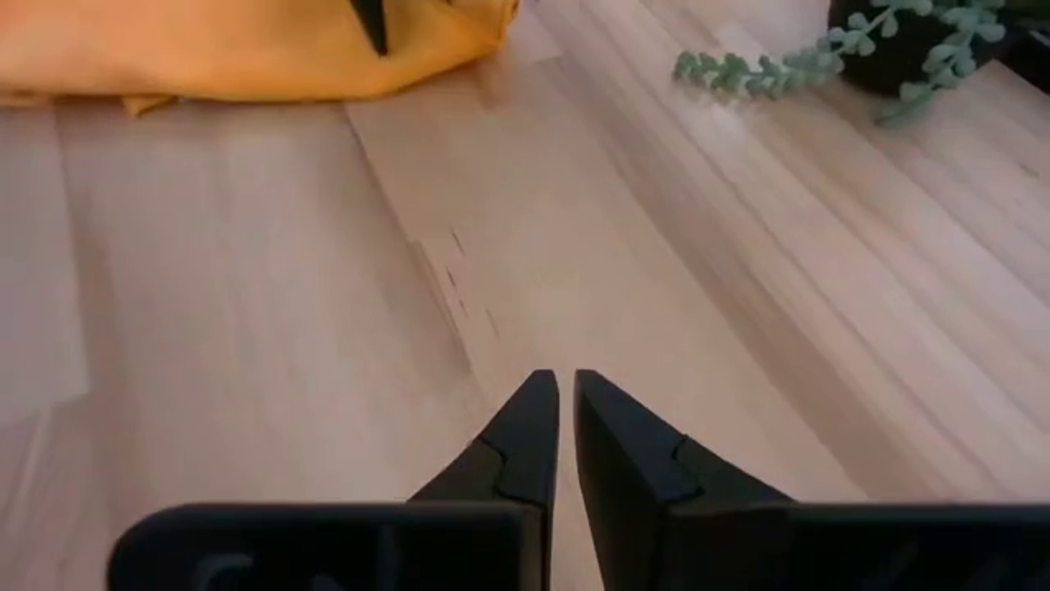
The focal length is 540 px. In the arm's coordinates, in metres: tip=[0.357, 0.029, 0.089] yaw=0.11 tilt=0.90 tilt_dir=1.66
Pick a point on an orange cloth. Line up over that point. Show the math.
Orange cloth: at (143, 50)
Where the gripper would land: (545, 490)
Error right in the picture ≈ -0.203 m
Error up in the picture ≈ 0.209 m
Picture right, in the arm's axes = (cos(yaw), sin(yaw)) = (cos(0.11), sin(0.11)) = (0.994, 0.110)
Picture up, in the arm's axes = (-sin(yaw), cos(yaw)) = (-0.110, 0.994)
Move = error right × picture right + error up × picture up = -0.203 × (0.994, 0.110) + 0.209 × (-0.110, 0.994) = (-0.225, 0.185) m
New position = tip + move = (0.357, 0.029) + (-0.225, 0.185) = (0.132, 0.214) m
Distance to move = √((-0.225)² + 0.185²) = 0.291 m
Lined up before moving (within 0.02 m)? 0.291 ≥ 0.02, so no
